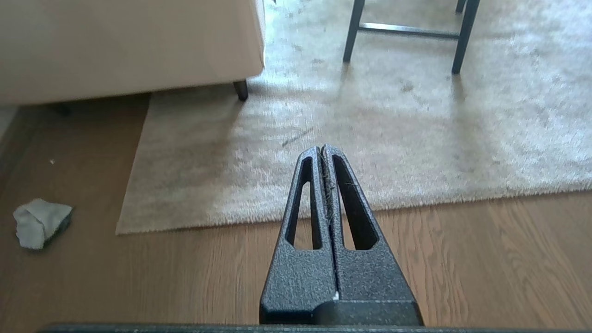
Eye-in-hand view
Query: which is deeper the point at (191, 90) or the cloth at (39, 223)
Result: the point at (191, 90)
Query: Camera-to-point at (90, 91) range? (in cm) A rough figure will do. Don't use digits.
Result: eighty-five centimetres
Query: At what distance from the camera does the point at (360, 125) appear? (in cm) A rough figure will do. Don't use digits.
Result: ninety centimetres
